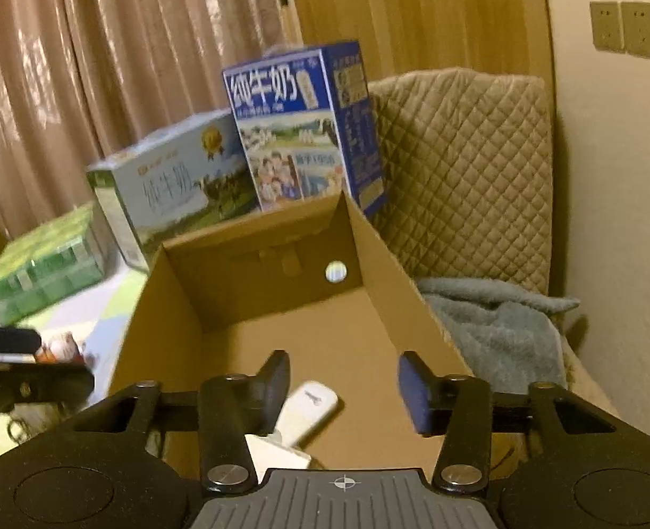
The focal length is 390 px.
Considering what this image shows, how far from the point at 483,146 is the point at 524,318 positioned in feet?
1.08

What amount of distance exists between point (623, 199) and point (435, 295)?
416mm

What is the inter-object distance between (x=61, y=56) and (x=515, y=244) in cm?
179.3

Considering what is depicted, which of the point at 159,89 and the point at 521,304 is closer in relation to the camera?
the point at 521,304

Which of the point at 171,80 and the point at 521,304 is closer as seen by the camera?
the point at 521,304

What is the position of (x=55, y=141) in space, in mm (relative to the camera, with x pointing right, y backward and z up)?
(-1206, -1417, 543)

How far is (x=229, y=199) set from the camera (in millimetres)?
730

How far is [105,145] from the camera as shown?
1.39 metres

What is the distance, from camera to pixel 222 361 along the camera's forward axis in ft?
1.40

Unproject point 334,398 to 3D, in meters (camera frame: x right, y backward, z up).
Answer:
(0.007, -0.334, -0.117)

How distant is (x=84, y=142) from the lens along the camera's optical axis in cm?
145.7

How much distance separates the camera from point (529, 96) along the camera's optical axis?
2.066 ft

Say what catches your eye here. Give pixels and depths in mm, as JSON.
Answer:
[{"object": "cardboard box", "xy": [398, 280], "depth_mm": 283}]

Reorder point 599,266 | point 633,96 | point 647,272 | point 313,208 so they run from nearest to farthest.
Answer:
point 313,208 → point 633,96 → point 647,272 → point 599,266

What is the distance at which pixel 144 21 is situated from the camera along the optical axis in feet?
4.14

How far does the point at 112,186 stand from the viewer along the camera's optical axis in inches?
21.57

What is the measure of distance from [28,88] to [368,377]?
1.87 metres

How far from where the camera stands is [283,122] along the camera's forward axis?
596 millimetres
